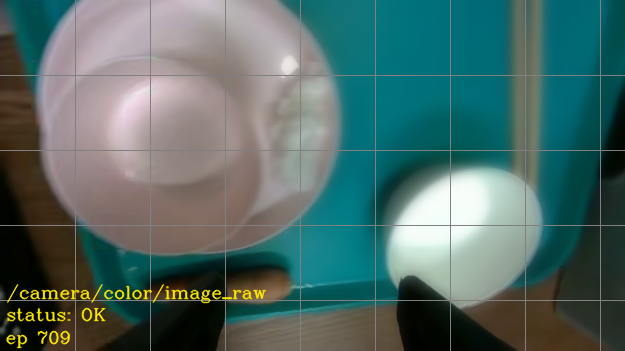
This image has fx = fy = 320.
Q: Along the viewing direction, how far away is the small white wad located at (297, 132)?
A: Around 21.4 centimetres
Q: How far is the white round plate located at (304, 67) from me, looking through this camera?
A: Around 20.6 centimetres
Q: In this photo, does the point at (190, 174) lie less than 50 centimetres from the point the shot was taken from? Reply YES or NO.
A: YES
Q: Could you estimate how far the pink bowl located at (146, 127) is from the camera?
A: Around 21.5 centimetres
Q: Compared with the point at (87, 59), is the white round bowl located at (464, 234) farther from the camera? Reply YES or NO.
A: YES
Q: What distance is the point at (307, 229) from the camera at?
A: Around 26.5 centimetres
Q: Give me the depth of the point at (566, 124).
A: Around 26.3 centimetres
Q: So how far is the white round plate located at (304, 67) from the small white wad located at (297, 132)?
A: Around 4.2 centimetres
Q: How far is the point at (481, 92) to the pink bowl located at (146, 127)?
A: Around 24.7 centimetres
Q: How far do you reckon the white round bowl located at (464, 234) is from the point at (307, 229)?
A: Around 13.7 centimetres
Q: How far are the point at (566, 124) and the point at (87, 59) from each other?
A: Around 35.8 centimetres
